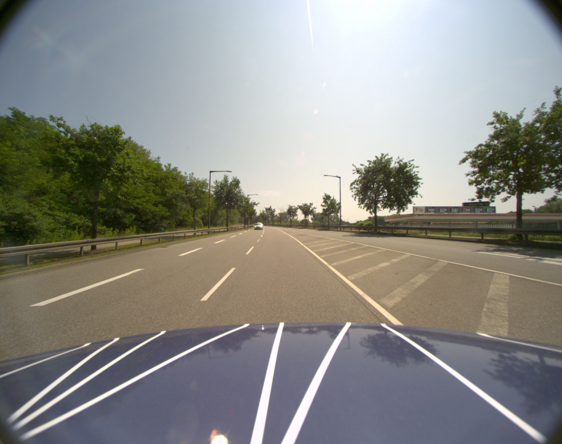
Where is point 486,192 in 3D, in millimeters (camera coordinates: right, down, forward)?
(13326, -2038, 12883)

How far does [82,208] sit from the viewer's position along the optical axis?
1713 centimetres

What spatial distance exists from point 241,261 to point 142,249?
791 centimetres

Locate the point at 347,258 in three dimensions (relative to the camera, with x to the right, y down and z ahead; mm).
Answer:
(2870, 1508, 8677)

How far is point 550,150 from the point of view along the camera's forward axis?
9.90 metres

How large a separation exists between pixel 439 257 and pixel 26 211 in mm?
21501

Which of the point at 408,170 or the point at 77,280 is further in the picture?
the point at 408,170

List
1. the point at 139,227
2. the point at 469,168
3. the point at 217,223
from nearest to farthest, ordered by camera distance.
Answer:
the point at 469,168 → the point at 139,227 → the point at 217,223

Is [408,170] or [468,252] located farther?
[408,170]

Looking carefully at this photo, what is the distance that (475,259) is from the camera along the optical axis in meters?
7.77

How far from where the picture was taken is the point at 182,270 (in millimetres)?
7360

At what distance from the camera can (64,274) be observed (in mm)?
7150

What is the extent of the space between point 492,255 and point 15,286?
676 inches

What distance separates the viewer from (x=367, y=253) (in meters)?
9.88

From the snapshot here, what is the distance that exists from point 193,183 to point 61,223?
1044cm

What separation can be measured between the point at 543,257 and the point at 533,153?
6.09 meters

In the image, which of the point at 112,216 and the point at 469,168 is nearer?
the point at 469,168

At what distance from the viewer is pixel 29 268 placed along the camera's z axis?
733cm

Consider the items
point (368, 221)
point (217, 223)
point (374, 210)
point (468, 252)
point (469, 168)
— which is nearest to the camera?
point (468, 252)

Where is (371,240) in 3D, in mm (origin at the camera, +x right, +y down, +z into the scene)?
(7283, 1318, 16088)

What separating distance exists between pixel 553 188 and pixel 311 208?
38.8 m

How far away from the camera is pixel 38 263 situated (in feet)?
26.6

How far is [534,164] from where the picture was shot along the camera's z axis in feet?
34.5
